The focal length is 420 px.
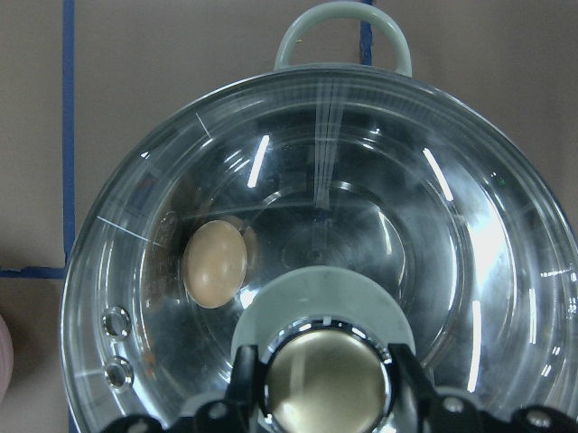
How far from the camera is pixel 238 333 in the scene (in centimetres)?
16.8

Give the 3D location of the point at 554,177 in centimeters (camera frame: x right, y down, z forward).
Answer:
(20.5, -2.9, 32.8)

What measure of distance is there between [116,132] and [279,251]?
174 mm

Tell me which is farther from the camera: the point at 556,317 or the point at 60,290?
the point at 60,290

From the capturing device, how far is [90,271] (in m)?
0.20

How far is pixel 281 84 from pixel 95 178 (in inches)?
8.45

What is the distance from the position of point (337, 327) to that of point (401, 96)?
0.401 ft

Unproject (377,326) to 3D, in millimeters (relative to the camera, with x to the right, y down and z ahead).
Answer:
(32, 44, 162)

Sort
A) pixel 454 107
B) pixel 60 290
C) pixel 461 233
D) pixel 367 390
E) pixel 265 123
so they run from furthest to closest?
pixel 60 290 → pixel 461 233 → pixel 265 123 → pixel 454 107 → pixel 367 390

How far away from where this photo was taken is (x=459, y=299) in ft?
0.85

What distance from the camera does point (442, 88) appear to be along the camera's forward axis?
0.33 m

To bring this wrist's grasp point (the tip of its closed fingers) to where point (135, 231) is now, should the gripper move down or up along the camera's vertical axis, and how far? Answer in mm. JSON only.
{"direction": "up", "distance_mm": 51}

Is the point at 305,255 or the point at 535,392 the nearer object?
the point at 535,392

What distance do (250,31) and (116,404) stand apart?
27.8cm

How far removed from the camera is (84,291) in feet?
0.66

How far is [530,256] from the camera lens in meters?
0.21

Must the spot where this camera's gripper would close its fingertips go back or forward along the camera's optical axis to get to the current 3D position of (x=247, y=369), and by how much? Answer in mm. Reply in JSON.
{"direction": "back", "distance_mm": 23}

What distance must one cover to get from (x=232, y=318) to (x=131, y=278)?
0.271 ft

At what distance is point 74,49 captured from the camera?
341 millimetres

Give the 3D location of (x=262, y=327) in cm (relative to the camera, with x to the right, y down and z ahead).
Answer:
(-1.2, 4.4, 16.2)

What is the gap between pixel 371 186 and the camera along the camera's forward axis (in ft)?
0.89

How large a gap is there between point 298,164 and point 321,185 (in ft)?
0.08

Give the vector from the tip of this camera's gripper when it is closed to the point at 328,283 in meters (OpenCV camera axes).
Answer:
(0.003, -0.032, 0.009)

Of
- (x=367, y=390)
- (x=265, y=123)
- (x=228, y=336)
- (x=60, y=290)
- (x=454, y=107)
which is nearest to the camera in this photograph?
(x=367, y=390)

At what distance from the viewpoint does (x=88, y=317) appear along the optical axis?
0.20m

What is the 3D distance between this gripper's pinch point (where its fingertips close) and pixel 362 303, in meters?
0.03

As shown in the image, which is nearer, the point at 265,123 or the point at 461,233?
the point at 265,123
